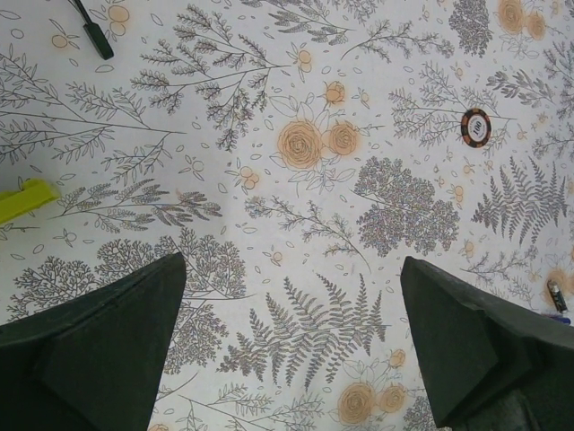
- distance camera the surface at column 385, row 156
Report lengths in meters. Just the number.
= 0.35
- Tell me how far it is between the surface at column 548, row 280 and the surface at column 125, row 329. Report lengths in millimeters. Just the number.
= 492
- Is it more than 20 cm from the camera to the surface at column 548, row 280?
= Yes
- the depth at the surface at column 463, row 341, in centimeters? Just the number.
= 9
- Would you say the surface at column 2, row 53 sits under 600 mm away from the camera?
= Yes
